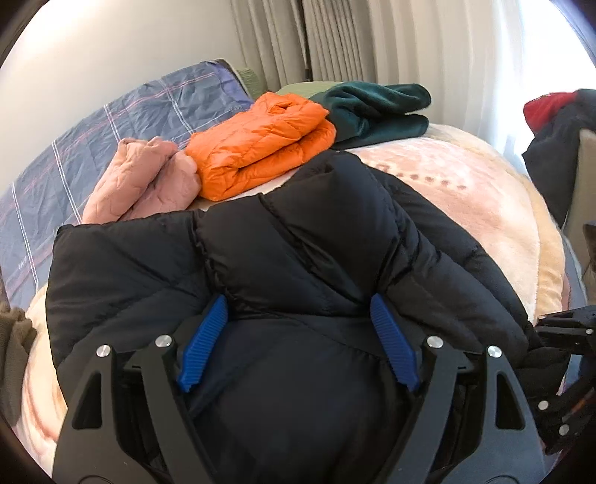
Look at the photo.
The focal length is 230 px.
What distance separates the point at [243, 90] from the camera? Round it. 40 inches.
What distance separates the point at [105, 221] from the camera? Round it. 9 inches.
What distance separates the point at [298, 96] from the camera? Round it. 15 inches.
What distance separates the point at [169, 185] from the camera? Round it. 11 inches.
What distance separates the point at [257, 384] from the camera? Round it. 3 inches.
